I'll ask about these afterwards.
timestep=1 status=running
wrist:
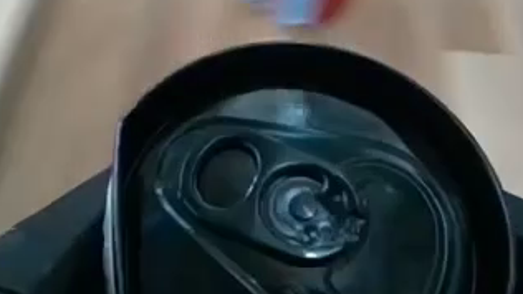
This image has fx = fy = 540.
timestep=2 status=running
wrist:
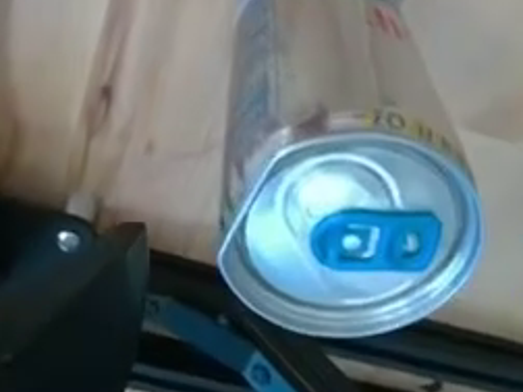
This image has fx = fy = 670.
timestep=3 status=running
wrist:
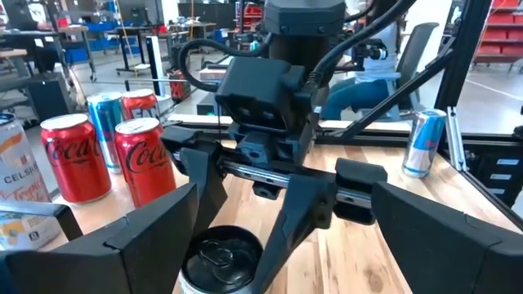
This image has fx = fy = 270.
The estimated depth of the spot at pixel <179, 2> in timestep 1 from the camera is 290 mm.
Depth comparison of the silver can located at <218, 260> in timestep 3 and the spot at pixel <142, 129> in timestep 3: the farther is the spot at pixel <142, 129> in timestep 3.
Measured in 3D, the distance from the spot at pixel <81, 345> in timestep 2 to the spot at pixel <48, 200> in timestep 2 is 223 mm.
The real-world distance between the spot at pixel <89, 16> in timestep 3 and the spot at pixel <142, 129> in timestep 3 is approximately 5204 mm.
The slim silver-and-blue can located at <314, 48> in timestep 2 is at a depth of 142 mm.
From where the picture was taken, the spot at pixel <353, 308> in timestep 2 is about 144 mm away.
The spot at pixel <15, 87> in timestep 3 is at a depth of 3053 mm.
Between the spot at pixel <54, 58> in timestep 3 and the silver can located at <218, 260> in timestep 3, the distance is 4678 mm.
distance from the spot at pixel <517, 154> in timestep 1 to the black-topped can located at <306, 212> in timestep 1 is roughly 215 mm
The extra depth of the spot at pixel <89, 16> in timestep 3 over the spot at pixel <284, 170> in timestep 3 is 4056 mm.
